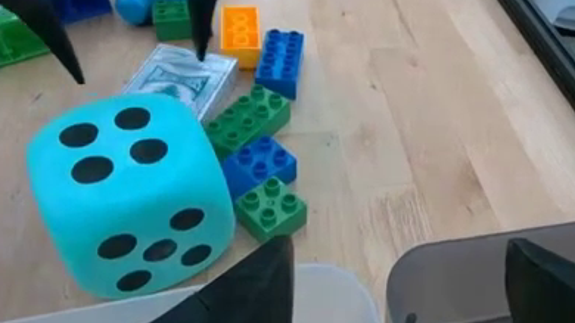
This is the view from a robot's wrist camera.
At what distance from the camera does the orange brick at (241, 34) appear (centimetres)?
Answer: 39.7cm.
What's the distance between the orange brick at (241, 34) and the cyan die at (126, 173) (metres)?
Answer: 0.217m.
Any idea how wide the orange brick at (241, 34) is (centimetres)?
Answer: 3.4cm.
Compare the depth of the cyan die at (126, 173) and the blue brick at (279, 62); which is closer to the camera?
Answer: The cyan die.
